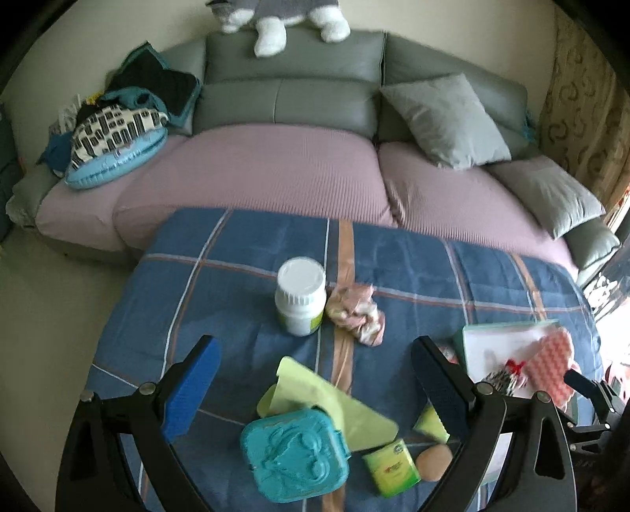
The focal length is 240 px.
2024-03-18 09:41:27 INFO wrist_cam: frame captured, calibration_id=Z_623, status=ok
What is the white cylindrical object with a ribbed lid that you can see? It is a white plastic bottle with a screw-on lid.
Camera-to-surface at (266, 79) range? Approximately 73.2 centimeters.
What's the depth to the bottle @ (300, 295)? The bottle @ (300, 295) sits about 23.3 centimeters away.
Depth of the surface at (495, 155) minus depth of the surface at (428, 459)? Just about 42.5 centimeters.
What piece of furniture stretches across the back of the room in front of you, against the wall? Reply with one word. Sofa
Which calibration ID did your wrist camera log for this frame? The logged calibration ID is Z_623.
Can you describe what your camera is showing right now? Two dark gripper arms reach over a table with a blue striped cloth holding a white bottle, a scrunchie, a teal container and other small items, with a grey-green and pink sofa with cushions behind it.
